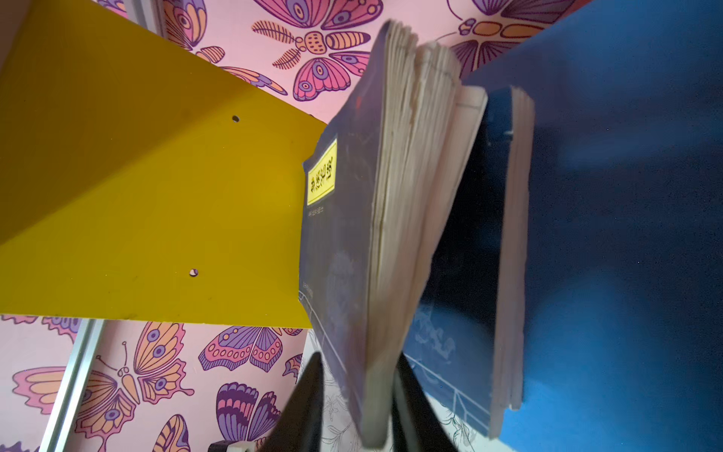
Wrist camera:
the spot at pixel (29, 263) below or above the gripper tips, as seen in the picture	above
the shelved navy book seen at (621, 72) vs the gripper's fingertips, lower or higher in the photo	higher
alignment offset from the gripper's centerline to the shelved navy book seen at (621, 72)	12 cm to the right; 9 cm up
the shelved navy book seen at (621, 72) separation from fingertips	16 cm
